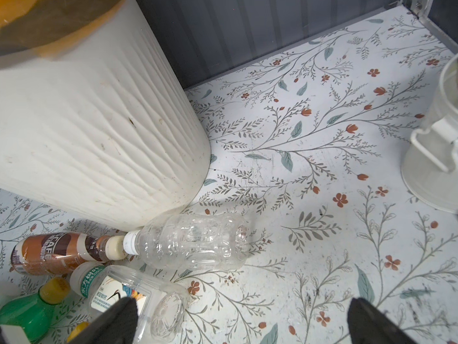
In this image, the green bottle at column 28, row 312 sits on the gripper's left.
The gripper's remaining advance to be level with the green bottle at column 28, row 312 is 4.9 inches.
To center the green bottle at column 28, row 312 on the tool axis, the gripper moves 10.9 inches to the left and 7.1 inches down.
